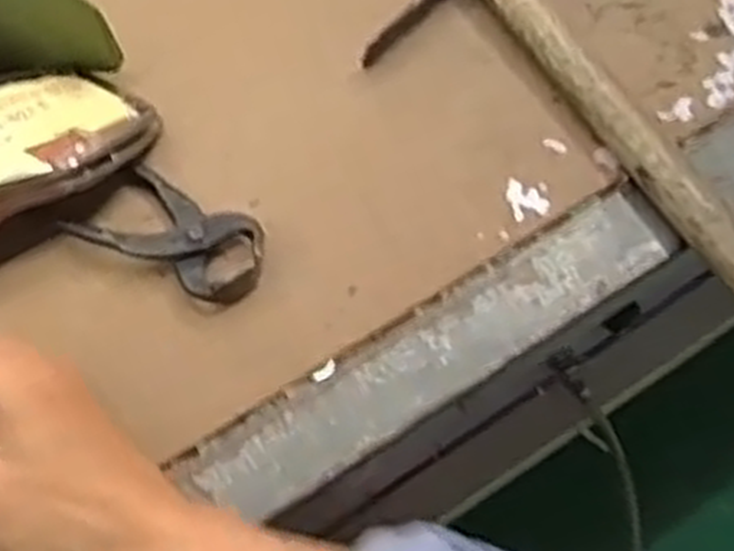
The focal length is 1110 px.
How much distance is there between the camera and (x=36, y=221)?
47.7cm

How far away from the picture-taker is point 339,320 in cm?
49.2

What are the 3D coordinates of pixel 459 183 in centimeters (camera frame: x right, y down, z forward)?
(3.9, -4.2, 53.2)

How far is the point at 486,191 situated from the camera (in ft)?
1.748

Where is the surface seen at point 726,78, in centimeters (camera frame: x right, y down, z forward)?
(16.8, -9.5, 57.9)

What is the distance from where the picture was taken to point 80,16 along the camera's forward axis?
0.486 m

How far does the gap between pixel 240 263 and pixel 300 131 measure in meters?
0.087

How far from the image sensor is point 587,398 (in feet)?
2.939

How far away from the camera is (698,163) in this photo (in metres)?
0.558

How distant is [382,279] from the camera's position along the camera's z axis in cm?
50.3

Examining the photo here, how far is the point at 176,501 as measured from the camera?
390 mm

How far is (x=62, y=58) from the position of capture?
0.504m

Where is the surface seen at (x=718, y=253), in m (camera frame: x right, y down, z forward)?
(0.147, -0.010, 0.515)
